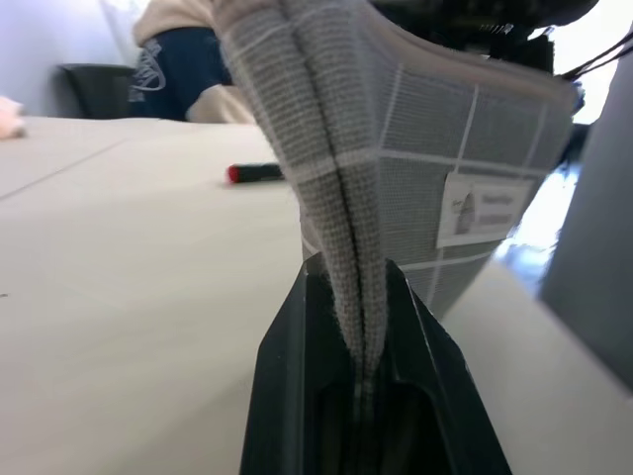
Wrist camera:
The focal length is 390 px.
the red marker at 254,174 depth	15.8 inches
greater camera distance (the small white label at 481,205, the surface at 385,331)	The small white label at 481,205
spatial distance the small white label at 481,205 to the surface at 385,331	3.7 inches
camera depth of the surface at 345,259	2.5 inches
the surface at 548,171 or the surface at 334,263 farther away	The surface at 548,171
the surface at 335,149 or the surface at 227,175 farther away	The surface at 227,175
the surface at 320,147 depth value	2.4 inches
